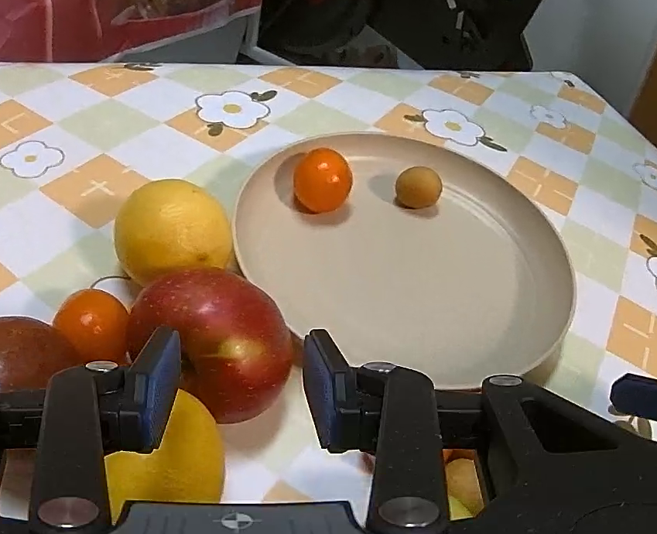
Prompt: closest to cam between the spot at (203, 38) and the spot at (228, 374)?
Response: Should be the spot at (228, 374).

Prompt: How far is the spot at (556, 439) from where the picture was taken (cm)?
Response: 8.9 cm from the camera.

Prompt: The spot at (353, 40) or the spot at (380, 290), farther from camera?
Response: Looks like the spot at (353, 40).

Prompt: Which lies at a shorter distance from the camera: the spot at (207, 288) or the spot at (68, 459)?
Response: Should be the spot at (68, 459).

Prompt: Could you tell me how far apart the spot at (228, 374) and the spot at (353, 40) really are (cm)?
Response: I get 133.9 cm.

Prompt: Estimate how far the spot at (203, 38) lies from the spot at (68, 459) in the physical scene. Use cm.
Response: They're about 128.3 cm apart.

